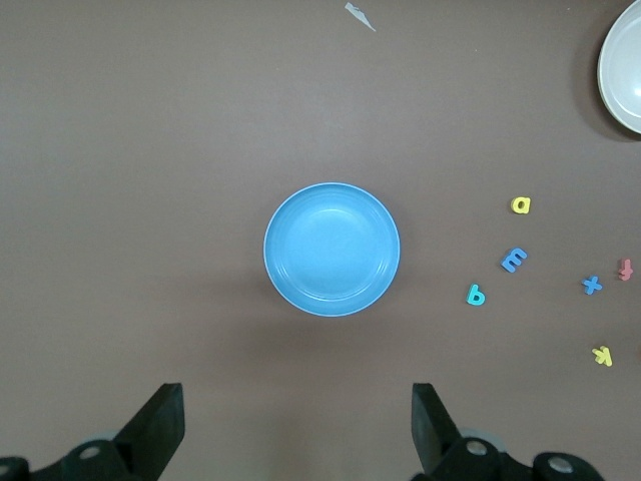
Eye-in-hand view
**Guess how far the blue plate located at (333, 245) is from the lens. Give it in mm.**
581 mm from the camera.

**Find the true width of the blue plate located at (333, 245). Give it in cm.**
That'd be about 19.6 cm.

